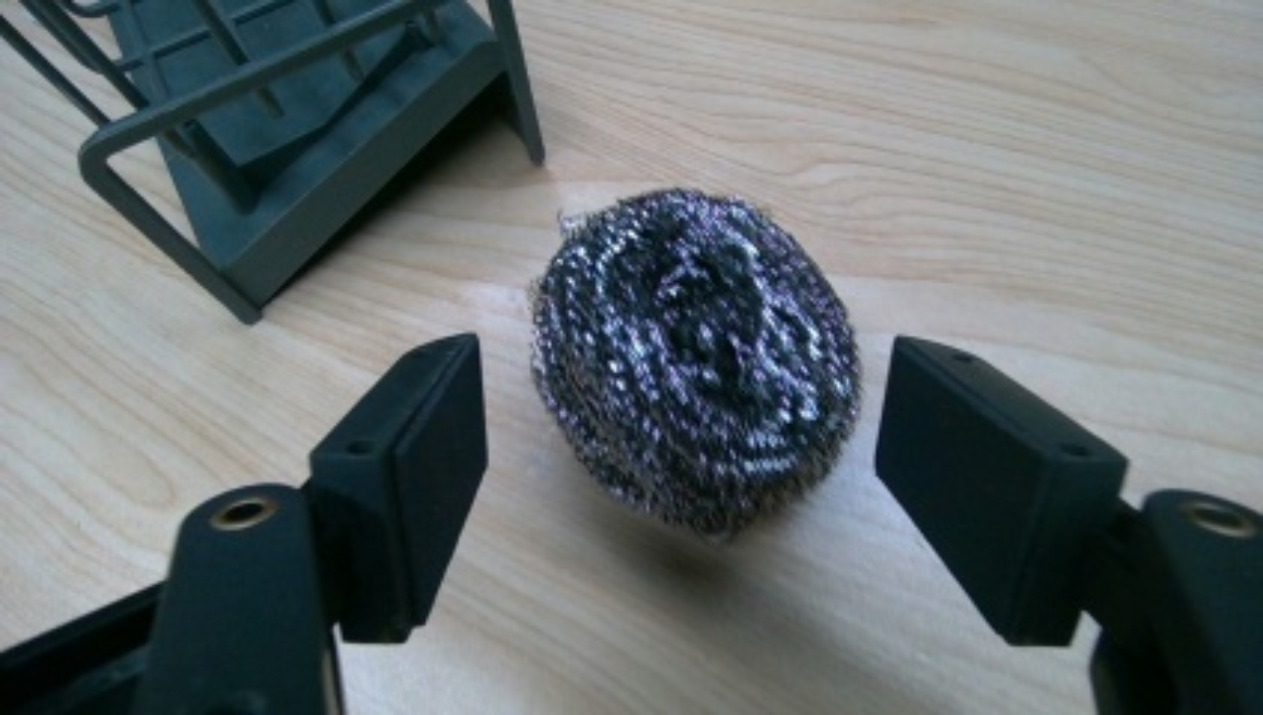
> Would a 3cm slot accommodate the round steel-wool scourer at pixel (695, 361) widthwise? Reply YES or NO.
NO
